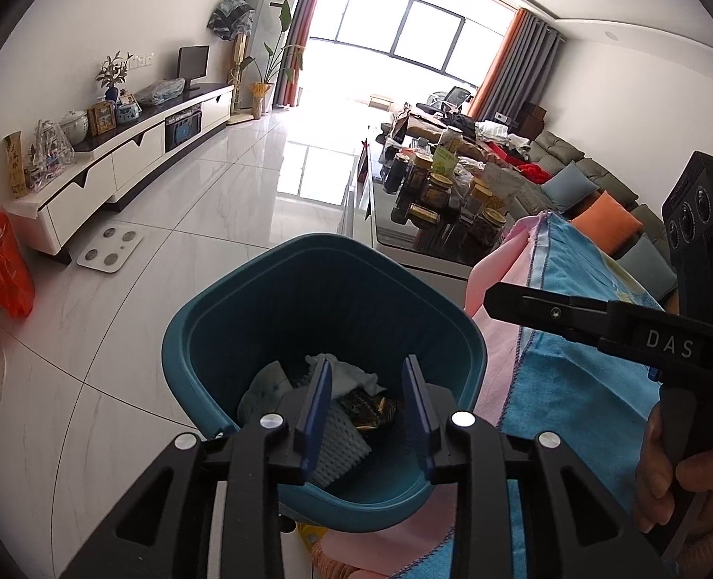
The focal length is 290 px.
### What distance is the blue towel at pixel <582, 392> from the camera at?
Roughly 0.130 meters.

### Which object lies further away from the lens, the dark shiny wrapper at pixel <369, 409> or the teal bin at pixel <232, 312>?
The dark shiny wrapper is further away.

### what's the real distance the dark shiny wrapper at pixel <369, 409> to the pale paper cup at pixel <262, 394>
It's about 0.111 meters.

